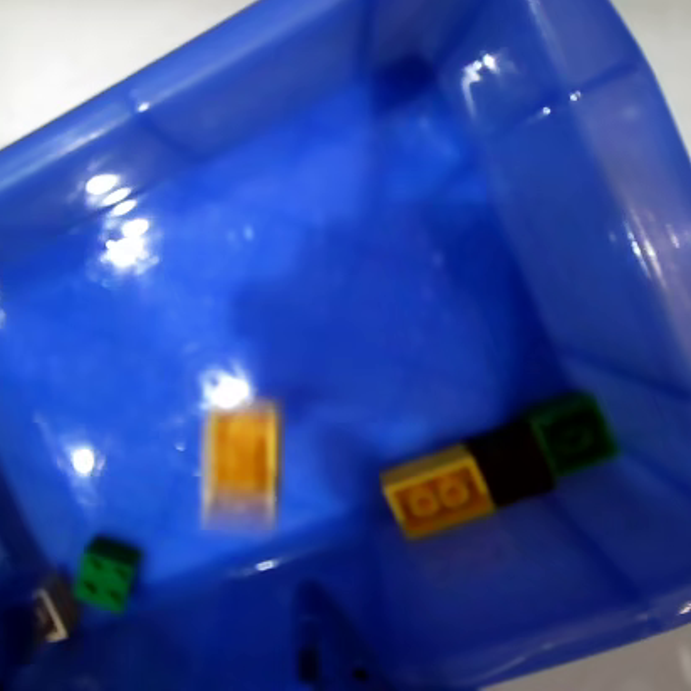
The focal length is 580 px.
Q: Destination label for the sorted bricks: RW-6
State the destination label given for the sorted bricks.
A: The destination label for the sorted bricks is RW-6.
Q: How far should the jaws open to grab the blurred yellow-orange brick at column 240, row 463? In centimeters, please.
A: 2.5 cm
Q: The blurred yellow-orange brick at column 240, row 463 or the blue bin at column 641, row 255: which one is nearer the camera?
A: the blue bin
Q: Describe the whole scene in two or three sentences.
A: A shiny blue plastic bin sits on a pale surface, seen from above in a blurry image. A few toy bricks in yellow-orange, green and dark colours lie inside, mostly toward the lower part of the view. Much of the bin's floor is empty and reflects bright lights.
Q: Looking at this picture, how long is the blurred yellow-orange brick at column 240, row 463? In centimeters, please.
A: 4.0 cm
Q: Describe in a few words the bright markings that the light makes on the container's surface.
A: Shiny white spots of glare
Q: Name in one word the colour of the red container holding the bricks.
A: Blue
